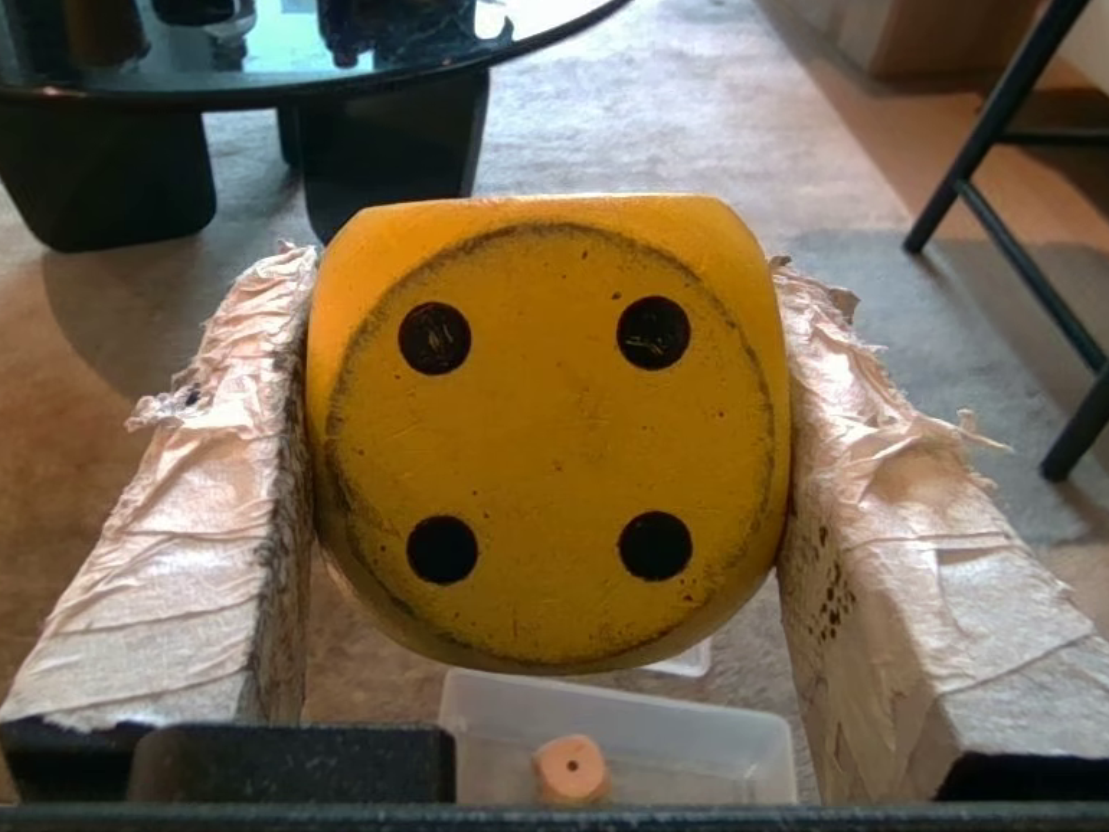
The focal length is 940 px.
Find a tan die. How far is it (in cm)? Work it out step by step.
Position in the image: (571, 769)
Edge pixels: (537, 780), (607, 763)
Size in pixels = √((607 − 537)² + (780 − 763)²) = 72 px
True size ≈ 5.5 cm
Depth = focal length × true size ÷ size in pixels = 940 × 5.5 ÷ 72 = 71.8 cm
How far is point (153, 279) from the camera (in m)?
1.22
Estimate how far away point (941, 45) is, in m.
1.65
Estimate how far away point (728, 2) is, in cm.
191.0
